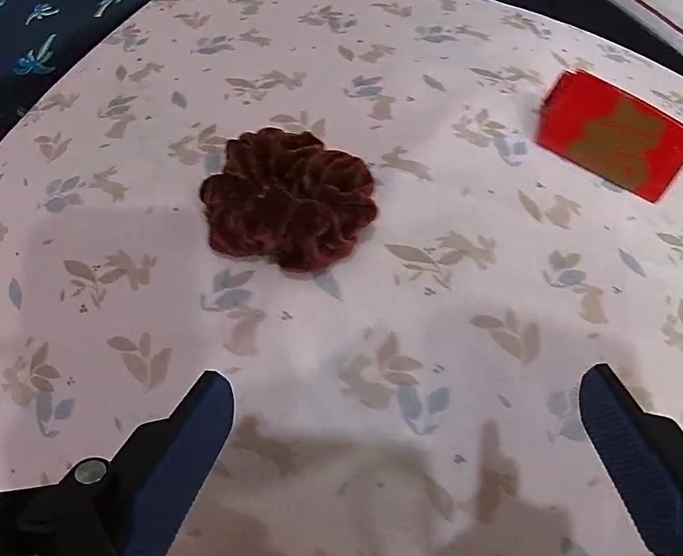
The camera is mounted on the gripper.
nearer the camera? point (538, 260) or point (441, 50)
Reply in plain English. Point (538, 260), it seems.
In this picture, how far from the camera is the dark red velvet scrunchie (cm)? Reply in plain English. About 20.2 centimeters from the camera.
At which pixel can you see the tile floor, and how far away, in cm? The camera can't see the tile floor from here.
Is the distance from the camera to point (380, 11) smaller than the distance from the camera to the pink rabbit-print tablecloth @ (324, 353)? no
